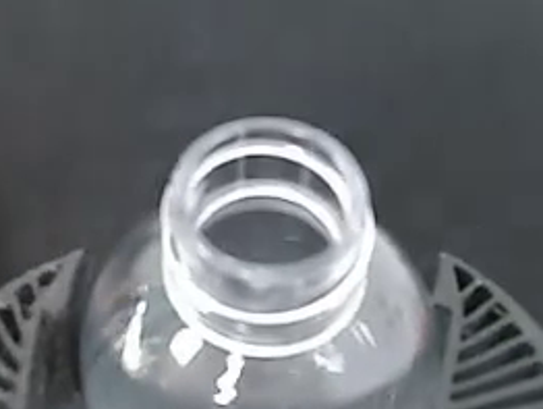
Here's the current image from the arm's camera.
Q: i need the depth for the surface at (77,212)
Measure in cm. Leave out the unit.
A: 26.7
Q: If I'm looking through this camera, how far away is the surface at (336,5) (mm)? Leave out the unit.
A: 298
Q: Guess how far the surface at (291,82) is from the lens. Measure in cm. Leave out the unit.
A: 28.7
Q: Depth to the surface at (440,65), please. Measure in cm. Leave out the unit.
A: 29.2
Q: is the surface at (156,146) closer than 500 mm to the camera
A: Yes
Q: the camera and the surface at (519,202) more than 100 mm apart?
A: Yes
